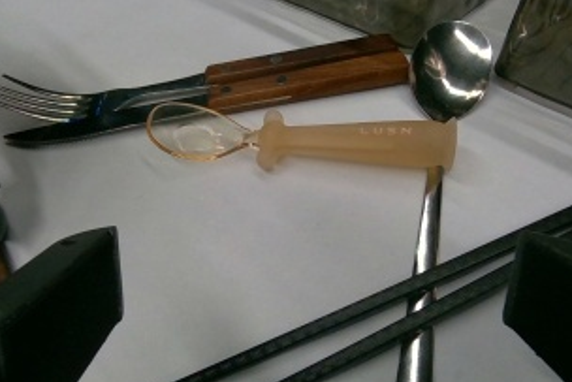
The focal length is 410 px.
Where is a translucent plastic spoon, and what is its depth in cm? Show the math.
Location: (196, 134)
Edge pixels: (148, 132), (454, 151)
Span in pixels = sqrt((454 - 148)**2 + (151 - 132)**2) = 307 px
Real span ~ 13.7 cm
Distance = focal length * real span / span in pixels = 410 * 13.7 / 307 = 18.3 cm
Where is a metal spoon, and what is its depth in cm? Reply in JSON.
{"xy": [452, 55], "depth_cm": 18.0}
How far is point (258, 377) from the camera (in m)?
0.125
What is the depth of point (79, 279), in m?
0.071
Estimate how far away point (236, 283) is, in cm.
14.5
